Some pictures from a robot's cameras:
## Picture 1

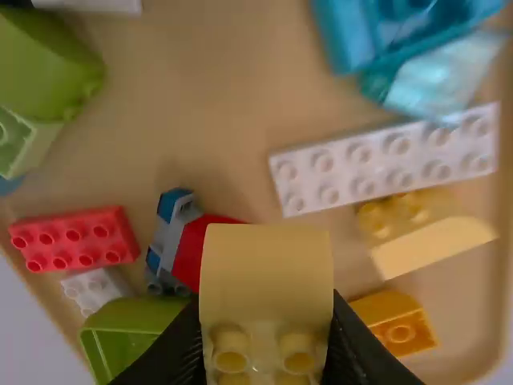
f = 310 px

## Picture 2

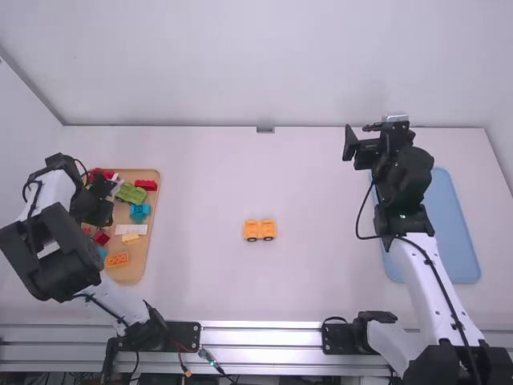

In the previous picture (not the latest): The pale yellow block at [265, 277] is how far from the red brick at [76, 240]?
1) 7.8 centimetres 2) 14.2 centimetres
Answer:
2) 14.2 centimetres
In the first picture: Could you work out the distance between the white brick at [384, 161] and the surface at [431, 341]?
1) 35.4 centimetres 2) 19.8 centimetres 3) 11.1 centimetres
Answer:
3) 11.1 centimetres
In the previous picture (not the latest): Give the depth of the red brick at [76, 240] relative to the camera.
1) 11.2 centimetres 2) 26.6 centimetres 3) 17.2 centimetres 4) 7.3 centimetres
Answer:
3) 17.2 centimetres
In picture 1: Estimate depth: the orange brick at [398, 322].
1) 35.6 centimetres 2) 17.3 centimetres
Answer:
2) 17.3 centimetres
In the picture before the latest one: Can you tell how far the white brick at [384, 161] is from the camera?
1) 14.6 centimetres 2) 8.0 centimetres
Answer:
1) 14.6 centimetres
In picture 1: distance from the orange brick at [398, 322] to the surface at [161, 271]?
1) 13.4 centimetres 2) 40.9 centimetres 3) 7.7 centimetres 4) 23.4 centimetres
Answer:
1) 13.4 centimetres
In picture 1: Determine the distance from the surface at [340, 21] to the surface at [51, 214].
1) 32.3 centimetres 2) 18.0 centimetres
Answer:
2) 18.0 centimetres
